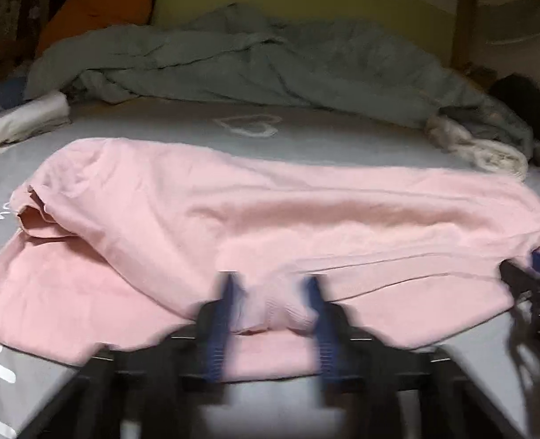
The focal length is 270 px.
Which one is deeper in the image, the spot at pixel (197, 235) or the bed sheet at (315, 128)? the bed sheet at (315, 128)
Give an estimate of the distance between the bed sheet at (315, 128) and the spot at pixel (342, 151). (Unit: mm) about 107 mm
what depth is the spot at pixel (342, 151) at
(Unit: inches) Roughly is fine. about 13 in
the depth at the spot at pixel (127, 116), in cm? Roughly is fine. about 38 cm
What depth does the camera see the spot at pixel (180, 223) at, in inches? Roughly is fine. about 5 in
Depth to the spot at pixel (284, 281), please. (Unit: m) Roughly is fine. about 0.12 m
